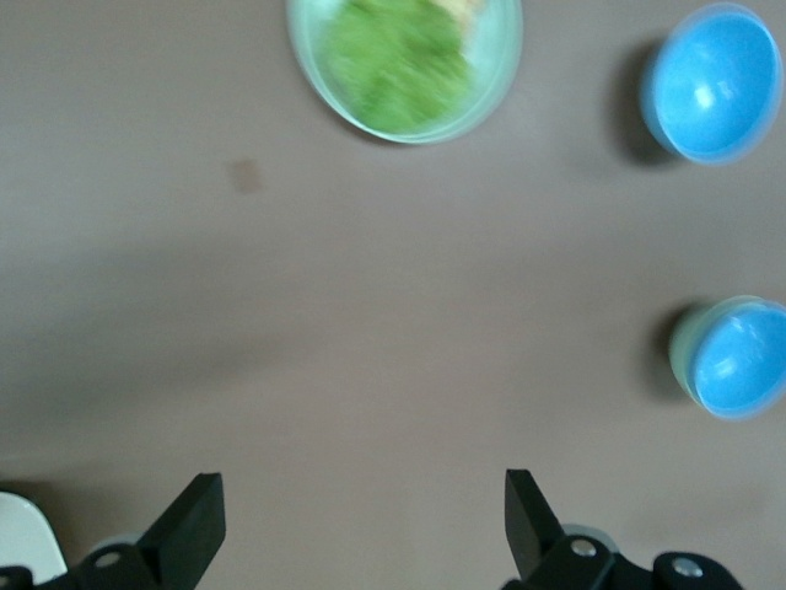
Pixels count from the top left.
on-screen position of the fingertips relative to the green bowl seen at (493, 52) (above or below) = below
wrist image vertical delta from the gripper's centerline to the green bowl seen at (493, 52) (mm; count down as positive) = -269
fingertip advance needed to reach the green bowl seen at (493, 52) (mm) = 303
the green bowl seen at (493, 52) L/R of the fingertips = right
